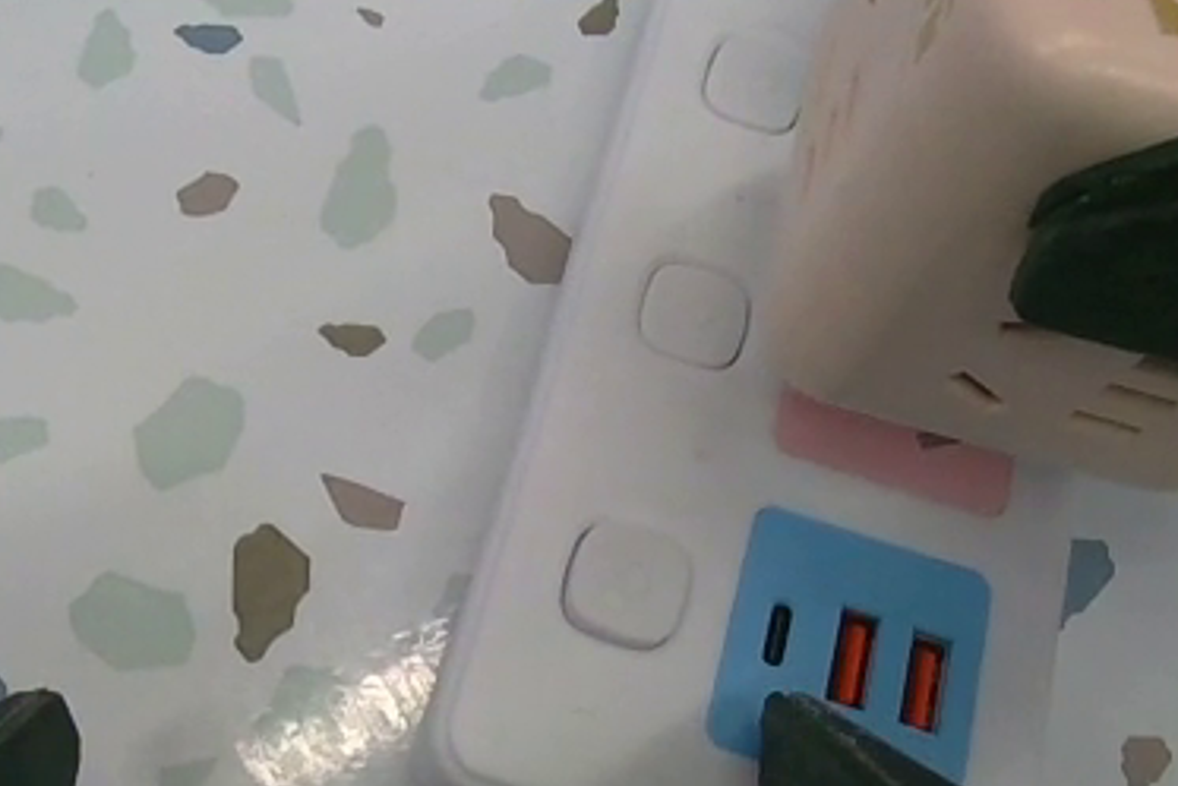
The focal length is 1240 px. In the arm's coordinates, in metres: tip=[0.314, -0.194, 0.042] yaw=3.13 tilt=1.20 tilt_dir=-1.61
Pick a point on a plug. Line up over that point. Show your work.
Plug: at (873, 626)
Where the gripper would land: (411, 730)
Error right in the picture ≈ 0.061 m
Error up in the picture ≈ 0.014 m
Picture right, in the arm's axes = (cos(yaw), sin(yaw)) = (cos(3.13), sin(3.13)) = (-1.000, 0.012)
Picture up, in the arm's axes = (-sin(yaw), cos(yaw)) = (-0.012, -1.000)
Move = error right × picture right + error up × picture up = 0.061 × (-1.000, 0.012) + 0.014 × (-0.012, -1.000) = (-0.061, -0.013) m
Goal = tip + move = (0.314, -0.194) + (-0.061, -0.013) = (0.253, -0.207) m
Distance to move = √((-0.061)² + (-0.013)²) = 0.062 m
Lined up before moving (within 0.02 m)? 0.062 ≥ 0.02, so no
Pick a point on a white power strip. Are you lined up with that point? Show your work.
White power strip: at (570, 711)
Where the gripper would land: (411, 730)
Error right in the picture ≈ 0.020 m
Error up in the picture ≈ 0.001 m
Picture right, in the arm's axes = (cos(yaw), sin(yaw)) = (cos(3.13), sin(3.13)) = (-1.000, 0.012)
Picture up, in the arm's axes = (-sin(yaw), cos(yaw)) = (-0.012, -1.000)
Move = error right × picture right + error up × picture up = 0.020 × (-1.000, 0.012) + 0.001 × (-0.012, -1.000) = (-0.020, -0.001) m
Goal = tip + move = (0.314, -0.194) + (-0.020, -0.001) = (0.294, -0.195) m
Distance to move = √((-0.020)² + (-0.001)²) = 0.02002 m
Lined up (within 0.02 m)? 0.02002 ≥ 0.02, so no
